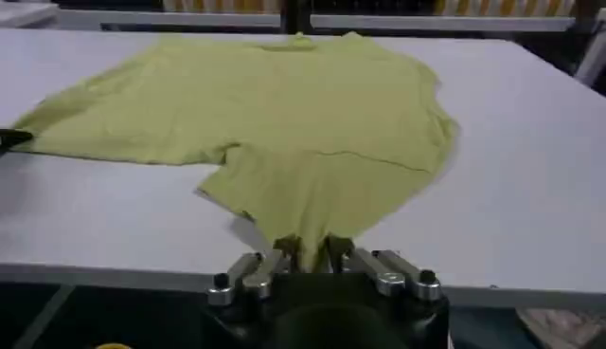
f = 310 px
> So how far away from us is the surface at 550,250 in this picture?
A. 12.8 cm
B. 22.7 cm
B
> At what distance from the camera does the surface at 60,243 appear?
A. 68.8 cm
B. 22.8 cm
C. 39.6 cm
B
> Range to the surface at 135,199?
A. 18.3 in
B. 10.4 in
B
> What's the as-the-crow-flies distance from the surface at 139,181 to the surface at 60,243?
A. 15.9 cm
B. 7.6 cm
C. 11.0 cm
B
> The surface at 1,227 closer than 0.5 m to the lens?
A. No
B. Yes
B
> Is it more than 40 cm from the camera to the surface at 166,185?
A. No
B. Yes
A
